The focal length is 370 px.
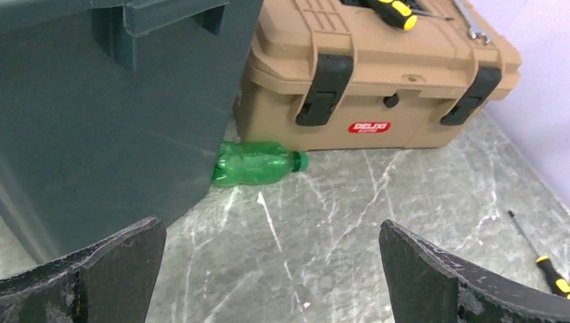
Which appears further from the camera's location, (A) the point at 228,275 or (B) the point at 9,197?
(A) the point at 228,275

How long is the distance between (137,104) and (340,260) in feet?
1.161

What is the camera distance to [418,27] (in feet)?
1.789

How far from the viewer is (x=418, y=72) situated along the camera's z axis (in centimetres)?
52.4

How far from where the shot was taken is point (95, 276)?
0.094 m

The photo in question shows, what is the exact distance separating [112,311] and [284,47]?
384 mm

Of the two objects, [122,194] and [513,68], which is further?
[513,68]

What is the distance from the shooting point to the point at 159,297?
1.369 ft

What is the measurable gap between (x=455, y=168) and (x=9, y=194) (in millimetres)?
690

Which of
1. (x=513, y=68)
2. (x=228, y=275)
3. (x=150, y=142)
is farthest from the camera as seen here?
(x=513, y=68)

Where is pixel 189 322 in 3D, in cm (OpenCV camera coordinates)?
(-10.7, 18.0, 40.7)

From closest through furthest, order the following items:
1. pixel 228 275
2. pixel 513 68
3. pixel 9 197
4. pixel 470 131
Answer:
pixel 9 197 → pixel 228 275 → pixel 513 68 → pixel 470 131

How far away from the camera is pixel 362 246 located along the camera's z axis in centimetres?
53.5

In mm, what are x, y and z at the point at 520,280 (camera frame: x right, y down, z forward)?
(370, 186, 569)

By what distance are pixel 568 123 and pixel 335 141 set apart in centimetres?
51.3

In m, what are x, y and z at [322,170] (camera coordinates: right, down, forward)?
(0.063, 0.015, 0.613)

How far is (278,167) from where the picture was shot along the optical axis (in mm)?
551

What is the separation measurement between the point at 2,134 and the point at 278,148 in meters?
0.391

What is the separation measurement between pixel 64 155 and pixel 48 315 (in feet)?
0.616

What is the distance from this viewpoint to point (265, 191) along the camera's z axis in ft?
1.827

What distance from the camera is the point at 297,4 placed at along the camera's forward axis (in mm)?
489

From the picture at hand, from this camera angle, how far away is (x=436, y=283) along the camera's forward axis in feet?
0.300

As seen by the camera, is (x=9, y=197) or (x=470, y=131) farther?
(x=470, y=131)
